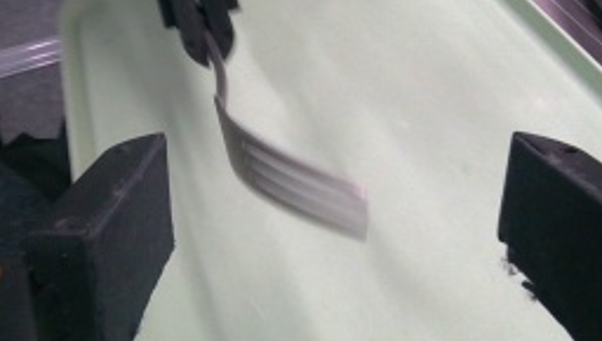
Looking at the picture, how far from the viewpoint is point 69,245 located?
67 mm

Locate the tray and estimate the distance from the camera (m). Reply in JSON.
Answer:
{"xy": [450, 43], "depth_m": 0.291}

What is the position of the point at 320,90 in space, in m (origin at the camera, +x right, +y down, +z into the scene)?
(0.011, -0.044, 0.276)

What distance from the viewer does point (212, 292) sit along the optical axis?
217 mm

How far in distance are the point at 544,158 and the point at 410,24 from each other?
9.00 inches

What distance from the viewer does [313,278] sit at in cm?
21.8

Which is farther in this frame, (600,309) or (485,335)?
(485,335)

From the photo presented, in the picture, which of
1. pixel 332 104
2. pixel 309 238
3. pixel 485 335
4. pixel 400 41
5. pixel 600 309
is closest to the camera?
pixel 600 309

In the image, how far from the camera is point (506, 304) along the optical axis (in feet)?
0.685

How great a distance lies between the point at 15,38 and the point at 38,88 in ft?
0.550

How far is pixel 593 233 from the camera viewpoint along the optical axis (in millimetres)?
79

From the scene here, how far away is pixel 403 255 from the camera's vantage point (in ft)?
0.729

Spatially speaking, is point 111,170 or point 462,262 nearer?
point 111,170

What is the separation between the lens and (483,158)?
0.811ft

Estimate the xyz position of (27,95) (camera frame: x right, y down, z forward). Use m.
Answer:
(-0.656, -0.180, 1.192)

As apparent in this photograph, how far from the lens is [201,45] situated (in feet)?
0.673

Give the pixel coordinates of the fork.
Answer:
(292, 175)

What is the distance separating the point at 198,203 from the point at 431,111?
0.127 m

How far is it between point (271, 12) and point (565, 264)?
26.1cm
